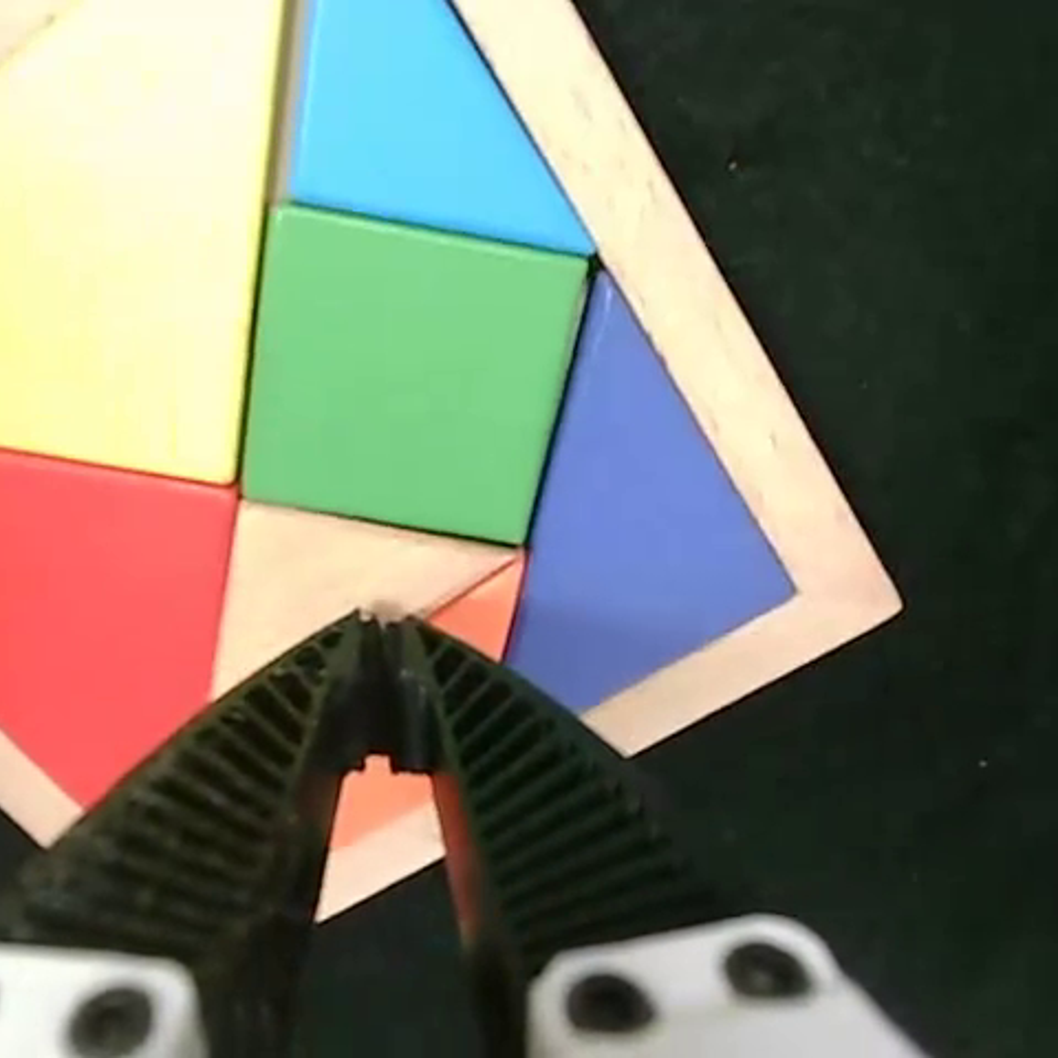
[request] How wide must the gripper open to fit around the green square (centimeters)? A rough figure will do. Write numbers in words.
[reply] four centimetres
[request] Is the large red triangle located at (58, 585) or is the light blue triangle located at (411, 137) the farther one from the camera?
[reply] the large red triangle
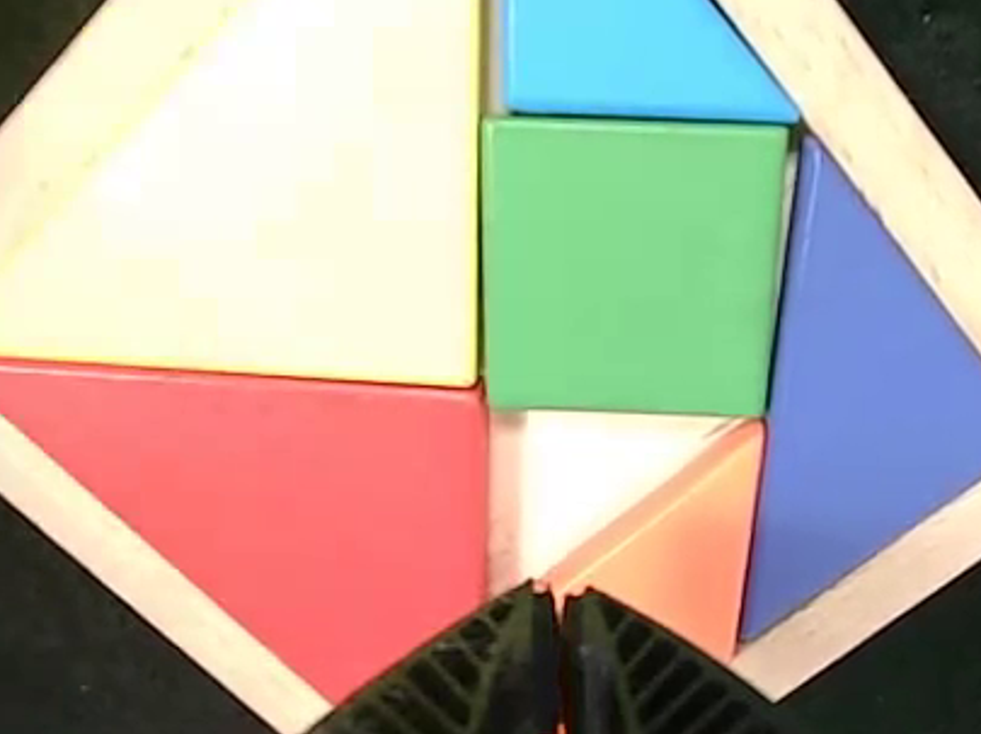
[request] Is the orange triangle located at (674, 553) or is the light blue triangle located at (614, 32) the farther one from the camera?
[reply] the orange triangle
